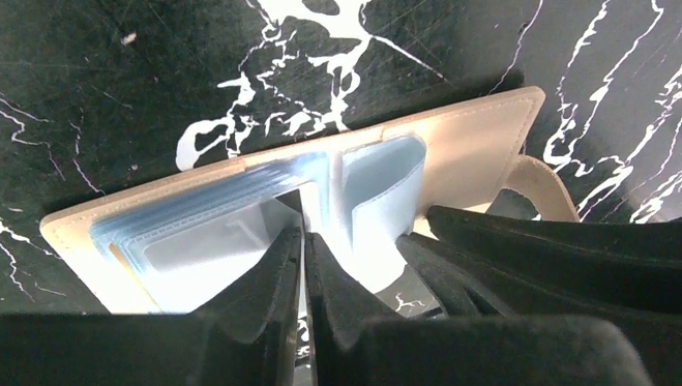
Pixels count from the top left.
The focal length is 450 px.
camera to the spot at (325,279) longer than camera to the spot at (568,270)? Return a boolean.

False

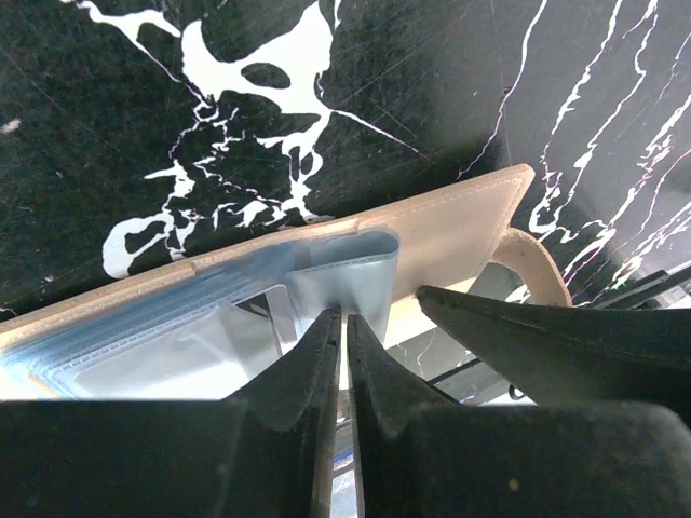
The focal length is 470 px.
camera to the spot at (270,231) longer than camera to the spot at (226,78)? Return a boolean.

True

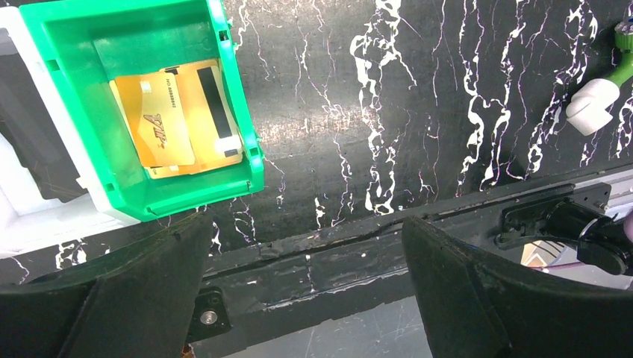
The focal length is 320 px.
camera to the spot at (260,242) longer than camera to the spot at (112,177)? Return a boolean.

True

